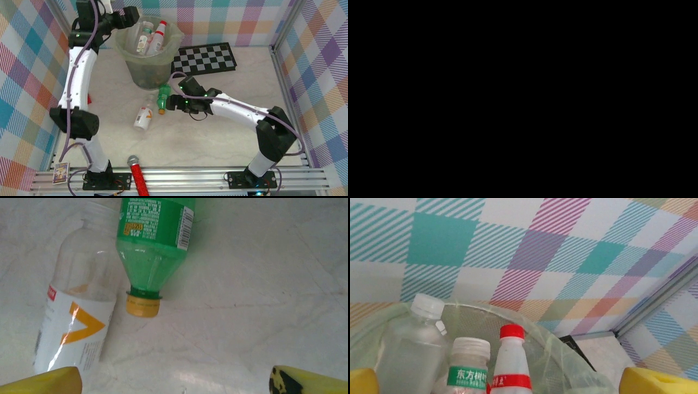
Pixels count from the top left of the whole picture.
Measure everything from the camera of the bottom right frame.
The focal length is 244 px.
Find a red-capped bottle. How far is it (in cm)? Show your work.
Position in the image: (513, 388)
Opposite edges: (491, 384), (530, 379)
Size in the image = √((530 - 491)² + (384 - 379)²) = 39 px
Actual size ≈ 4.2 cm
Depth = focal length · actual size / size in the image = 244 · 4.2 / 39 = 26.3 cm
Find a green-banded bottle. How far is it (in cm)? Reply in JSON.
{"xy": [466, 378], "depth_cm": 23.1}
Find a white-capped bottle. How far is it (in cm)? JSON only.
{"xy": [417, 357], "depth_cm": 22.7}
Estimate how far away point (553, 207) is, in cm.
37.1
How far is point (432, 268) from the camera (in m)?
0.382
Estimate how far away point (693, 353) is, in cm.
71.1
